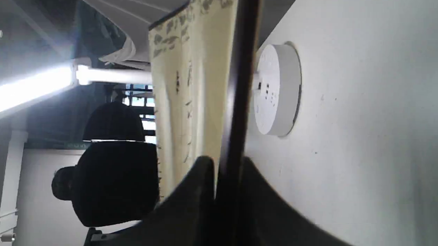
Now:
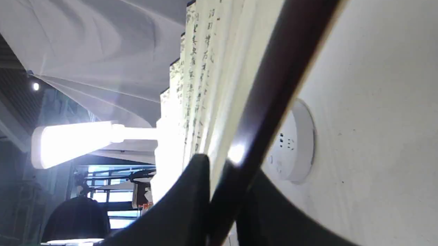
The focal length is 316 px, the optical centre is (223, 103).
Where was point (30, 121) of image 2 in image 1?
[65, 25]
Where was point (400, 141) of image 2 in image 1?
[374, 132]
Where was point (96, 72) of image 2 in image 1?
out of view
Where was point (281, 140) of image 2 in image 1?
[266, 91]
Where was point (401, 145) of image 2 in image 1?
[375, 137]
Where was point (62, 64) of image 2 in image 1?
out of view
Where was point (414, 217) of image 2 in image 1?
[373, 223]
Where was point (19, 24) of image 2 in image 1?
out of view
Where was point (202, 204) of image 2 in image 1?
on the gripper
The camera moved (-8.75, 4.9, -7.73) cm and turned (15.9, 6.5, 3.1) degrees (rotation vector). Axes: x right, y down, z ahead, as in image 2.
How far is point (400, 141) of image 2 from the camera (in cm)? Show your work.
Match in image 1: (374, 132)
Lens distortion: small
Without the rotation = (374, 132) rotated by (-15.9, -6.5, -3.1) degrees = (343, 214)
Parallax in y = 214 − 141 = 73 px
Pixels from centre = 214 − 103 = 111 px
Depth = (focal length × move down − pixels from centre × move ahead) ÷ parallax = (316 × 4.9 − 111 × (-7.73)) ÷ 73 = (1548.4 − (-858.03)) ÷ 73 = 2406.43 ÷ 73 = 33.0 cm
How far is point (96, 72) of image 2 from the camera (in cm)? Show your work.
Match in image 1: out of view, so can't triangulate
Depth ≈ 188.5 cm
